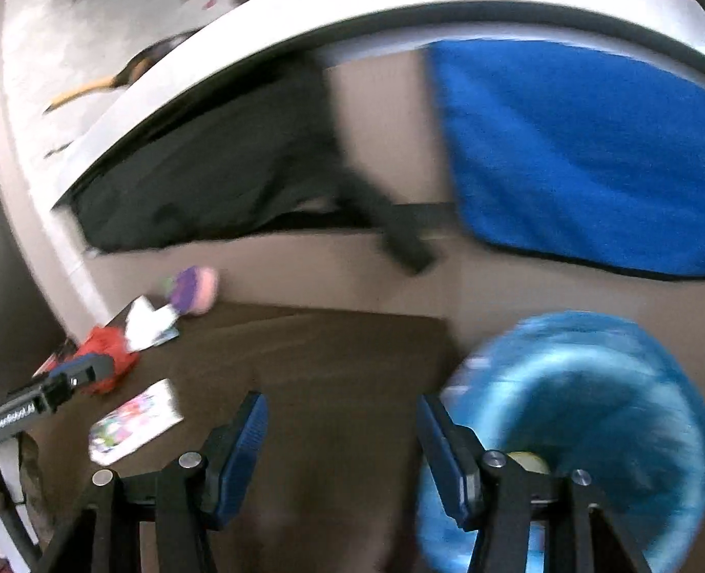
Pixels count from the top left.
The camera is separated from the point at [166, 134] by 0.303 m.
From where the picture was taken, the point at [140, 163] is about 0.336 m away.
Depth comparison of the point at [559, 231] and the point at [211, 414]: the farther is the point at [211, 414].
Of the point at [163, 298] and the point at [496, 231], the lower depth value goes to the point at [496, 231].
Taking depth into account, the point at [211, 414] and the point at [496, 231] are 0.297 m apart.
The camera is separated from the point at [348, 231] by 0.304 m.
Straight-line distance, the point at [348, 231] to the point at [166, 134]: 0.259 m.
